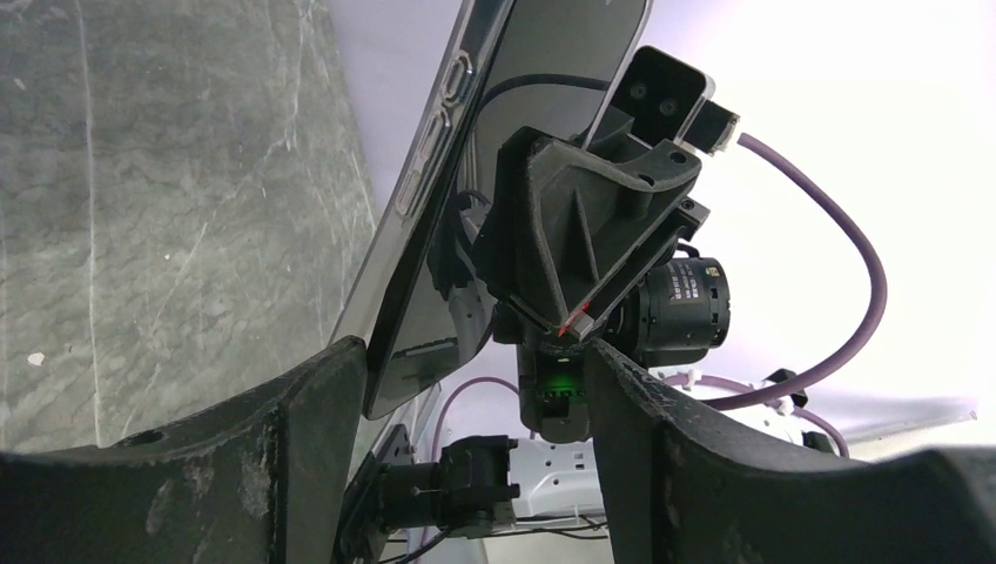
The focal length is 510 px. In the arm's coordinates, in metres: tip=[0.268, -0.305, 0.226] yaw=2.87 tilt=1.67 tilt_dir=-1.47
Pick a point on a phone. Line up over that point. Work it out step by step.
Phone: at (569, 38)
Spot straight below the gripper: (400, 360)
Offset right in the image ~ -0.072 m (as if seen from straight overhead; perspective puts the point's pixel right of the landing spot)
Offset up in the image ~ 0.020 m
Image right, in the arm's axes = (cos(yaw), sin(yaw)) = (cos(2.87), sin(2.87)) = (-0.963, 0.268)
Image up, in the arm's axes = (-sin(yaw), cos(yaw)) = (-0.268, -0.963)
Move = offset right * image right + offset up * image up = -0.072 * (-0.963, 0.268) + 0.020 * (-0.268, -0.963) = (0.064, -0.039) m
Target = tip + move = (0.268, -0.305) + (0.064, -0.039) = (0.332, -0.344) m
Length of the move = sqrt(0.064**2 + (-0.039)**2) = 0.075 m
Lined up already (within 0.02 m)? 0.075 >= 0.02, so no
